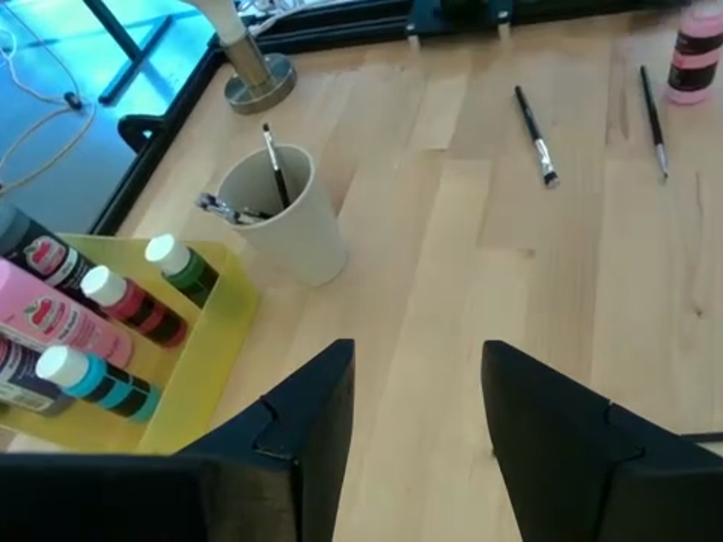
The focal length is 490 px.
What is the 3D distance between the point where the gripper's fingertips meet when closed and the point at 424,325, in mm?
279

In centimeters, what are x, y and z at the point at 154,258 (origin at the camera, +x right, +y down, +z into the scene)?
(-15.9, -1.0, 37.7)

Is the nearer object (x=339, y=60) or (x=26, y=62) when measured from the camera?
(x=339, y=60)

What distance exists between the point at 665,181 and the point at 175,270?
39.7 centimetres

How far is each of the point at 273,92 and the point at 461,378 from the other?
1.443 ft

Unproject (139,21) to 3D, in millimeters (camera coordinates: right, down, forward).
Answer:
(-1424, -1600, 3148)

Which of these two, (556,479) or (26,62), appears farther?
(26,62)

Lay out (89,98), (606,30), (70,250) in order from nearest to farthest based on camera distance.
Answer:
1. (70,250)
2. (606,30)
3. (89,98)

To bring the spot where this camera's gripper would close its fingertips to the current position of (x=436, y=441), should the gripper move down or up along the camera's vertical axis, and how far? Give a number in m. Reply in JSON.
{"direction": "down", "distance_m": 0.098}

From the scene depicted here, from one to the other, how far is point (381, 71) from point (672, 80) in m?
0.310

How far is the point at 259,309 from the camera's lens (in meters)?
0.449

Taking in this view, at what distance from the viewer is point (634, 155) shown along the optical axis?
1.330ft

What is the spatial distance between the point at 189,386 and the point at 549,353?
10.49 inches

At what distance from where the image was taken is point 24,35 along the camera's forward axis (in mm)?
3663

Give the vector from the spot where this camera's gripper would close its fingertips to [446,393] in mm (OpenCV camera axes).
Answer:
(49, 68, 240)

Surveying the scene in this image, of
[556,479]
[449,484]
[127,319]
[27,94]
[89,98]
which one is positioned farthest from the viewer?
[27,94]

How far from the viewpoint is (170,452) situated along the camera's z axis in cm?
36.0

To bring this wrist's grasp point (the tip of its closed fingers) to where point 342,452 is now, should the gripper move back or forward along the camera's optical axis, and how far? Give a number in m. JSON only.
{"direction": "back", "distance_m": 0.020}

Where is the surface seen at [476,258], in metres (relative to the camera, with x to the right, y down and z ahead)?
(0.096, -0.011, 0.403)

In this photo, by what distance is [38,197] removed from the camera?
94.02 inches

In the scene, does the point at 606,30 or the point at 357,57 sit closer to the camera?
the point at 606,30

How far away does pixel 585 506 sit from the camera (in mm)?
63

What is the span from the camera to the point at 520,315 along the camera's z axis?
0.363m

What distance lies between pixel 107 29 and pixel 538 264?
10.395 ft

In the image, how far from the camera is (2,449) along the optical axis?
459 mm

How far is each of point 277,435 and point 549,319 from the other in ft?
1.069

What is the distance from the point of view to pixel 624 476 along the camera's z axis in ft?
0.180
